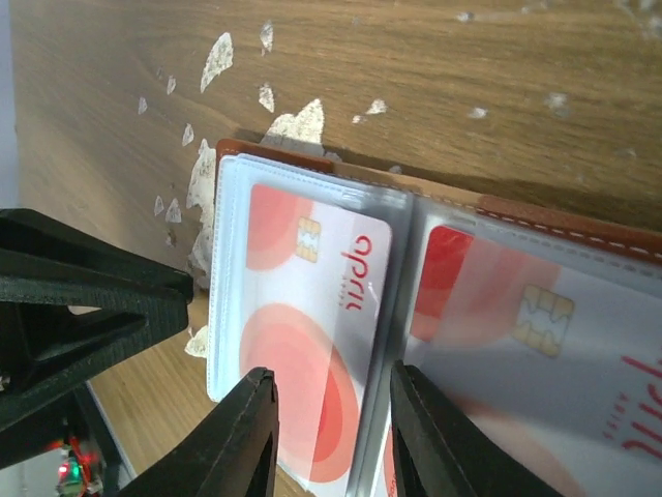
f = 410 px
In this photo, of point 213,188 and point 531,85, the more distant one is point 213,188.
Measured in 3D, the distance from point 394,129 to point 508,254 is 1.7 inches.
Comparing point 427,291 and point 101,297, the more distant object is point 101,297.
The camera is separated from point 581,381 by 2.8 inches.
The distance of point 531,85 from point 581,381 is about 2.2 inches.
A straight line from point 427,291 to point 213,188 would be 4.3 inches long.
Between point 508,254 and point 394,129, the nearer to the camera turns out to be point 508,254.
